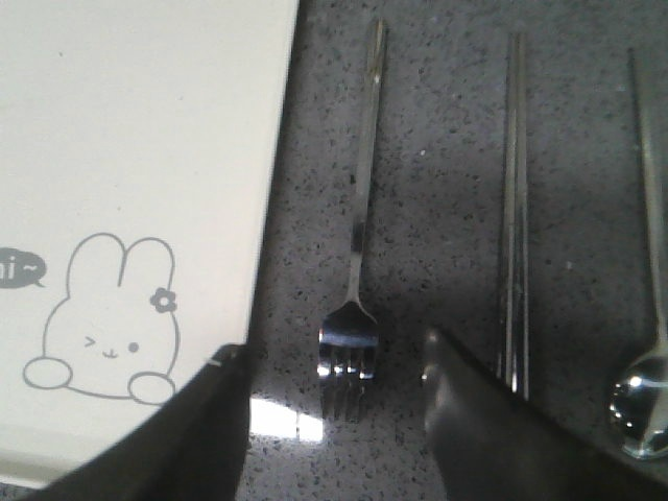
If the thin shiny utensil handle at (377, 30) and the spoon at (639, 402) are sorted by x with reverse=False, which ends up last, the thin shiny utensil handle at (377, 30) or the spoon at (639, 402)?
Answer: the spoon
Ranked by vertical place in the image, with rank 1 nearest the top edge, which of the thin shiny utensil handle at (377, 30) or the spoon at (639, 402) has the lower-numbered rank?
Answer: the thin shiny utensil handle
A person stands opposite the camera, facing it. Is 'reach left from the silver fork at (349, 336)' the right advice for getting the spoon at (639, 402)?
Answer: yes
